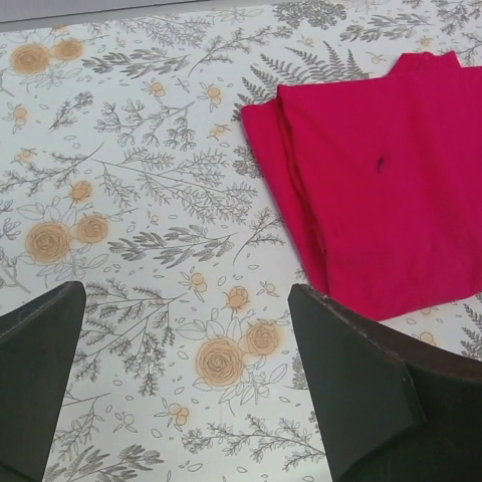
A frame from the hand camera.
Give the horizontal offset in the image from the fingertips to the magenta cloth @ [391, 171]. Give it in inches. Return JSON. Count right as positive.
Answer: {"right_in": 7.2}
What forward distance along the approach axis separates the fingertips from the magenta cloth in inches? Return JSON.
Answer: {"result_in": 7.7}
